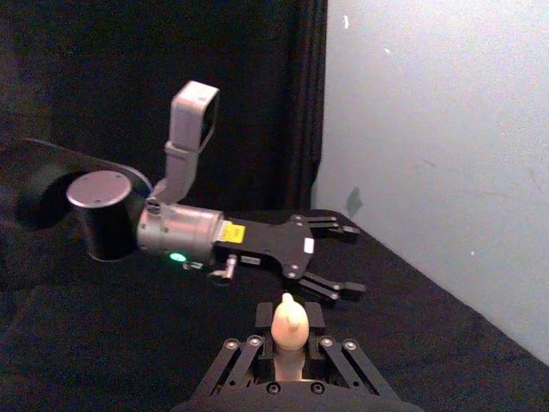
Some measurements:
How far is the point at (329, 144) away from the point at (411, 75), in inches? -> 13.2
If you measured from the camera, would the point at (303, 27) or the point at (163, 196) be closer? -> point at (163, 196)
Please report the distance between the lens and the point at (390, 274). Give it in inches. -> 22.4
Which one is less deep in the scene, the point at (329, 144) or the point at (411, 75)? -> point at (411, 75)
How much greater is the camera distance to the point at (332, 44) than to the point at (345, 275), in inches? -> 12.2
